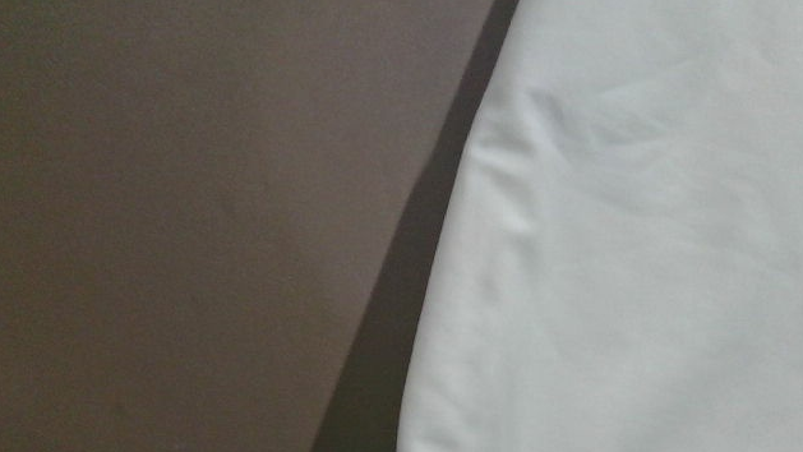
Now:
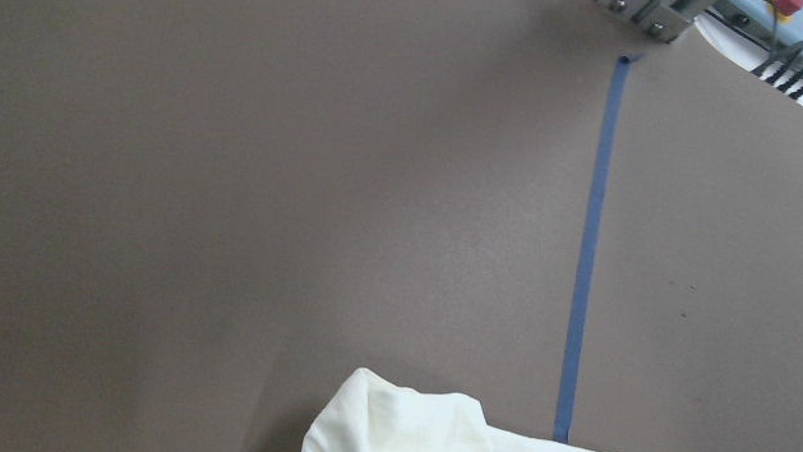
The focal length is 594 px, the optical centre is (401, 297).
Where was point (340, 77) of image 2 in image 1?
out of view
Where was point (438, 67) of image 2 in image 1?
out of view
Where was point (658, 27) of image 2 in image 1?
out of view
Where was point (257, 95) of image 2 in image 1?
out of view
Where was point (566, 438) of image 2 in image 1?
out of view
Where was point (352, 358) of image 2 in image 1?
out of view
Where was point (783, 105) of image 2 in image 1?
out of view
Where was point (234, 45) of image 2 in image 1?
out of view
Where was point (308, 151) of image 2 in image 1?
out of view
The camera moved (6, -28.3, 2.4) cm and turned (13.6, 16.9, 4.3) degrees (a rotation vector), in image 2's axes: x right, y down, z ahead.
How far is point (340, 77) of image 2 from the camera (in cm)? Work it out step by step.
In image 1: out of view, so can't triangulate
Estimated depth ≈ 30.4 cm
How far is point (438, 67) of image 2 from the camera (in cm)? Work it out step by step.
In image 1: out of view, so can't triangulate
Estimated depth ≈ 33.1 cm
